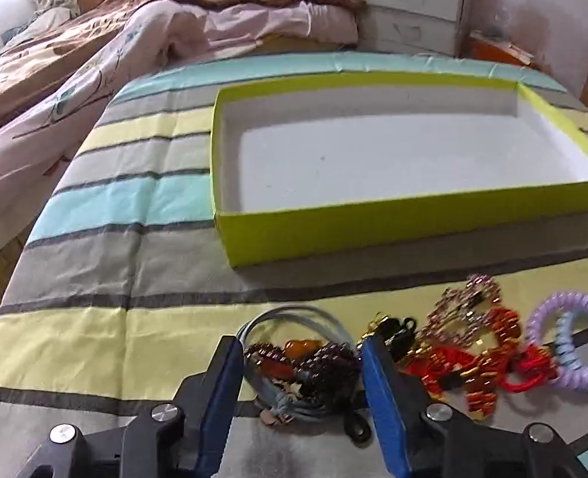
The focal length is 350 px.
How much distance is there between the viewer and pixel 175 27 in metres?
0.632

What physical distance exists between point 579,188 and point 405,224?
5.04 inches

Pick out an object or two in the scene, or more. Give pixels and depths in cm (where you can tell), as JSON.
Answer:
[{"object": "grey-blue cord", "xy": [281, 405]}, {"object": "empty lime-green tray", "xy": [423, 231], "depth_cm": 17.4}, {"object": "striped bedcover", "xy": [108, 266], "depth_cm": 17.0}]

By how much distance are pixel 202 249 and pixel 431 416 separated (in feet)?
0.459

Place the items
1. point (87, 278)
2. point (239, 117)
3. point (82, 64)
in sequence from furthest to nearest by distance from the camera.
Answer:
point (82, 64)
point (239, 117)
point (87, 278)

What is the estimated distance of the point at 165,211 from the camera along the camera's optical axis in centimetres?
20.0

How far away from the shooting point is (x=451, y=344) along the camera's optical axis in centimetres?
13.6

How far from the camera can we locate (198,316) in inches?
6.01

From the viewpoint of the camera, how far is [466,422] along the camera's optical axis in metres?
0.067

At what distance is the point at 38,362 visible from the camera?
0.427 feet

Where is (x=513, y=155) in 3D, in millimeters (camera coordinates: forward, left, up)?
(234, -173, 68)

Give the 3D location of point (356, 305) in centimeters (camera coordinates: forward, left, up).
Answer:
(15.6, -2.8, -3.0)

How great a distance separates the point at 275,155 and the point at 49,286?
0.165 m

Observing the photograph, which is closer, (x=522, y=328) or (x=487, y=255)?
(x=522, y=328)

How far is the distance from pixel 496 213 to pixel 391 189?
0.065m

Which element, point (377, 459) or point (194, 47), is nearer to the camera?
point (377, 459)

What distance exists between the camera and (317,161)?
226 mm

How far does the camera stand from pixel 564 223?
186 millimetres
